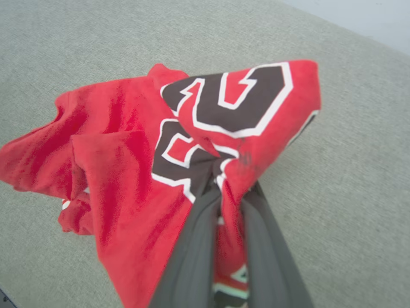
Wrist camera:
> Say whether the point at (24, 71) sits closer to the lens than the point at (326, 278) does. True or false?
False.
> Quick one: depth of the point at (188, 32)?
28.1 cm.
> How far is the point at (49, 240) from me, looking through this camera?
20.5 cm.
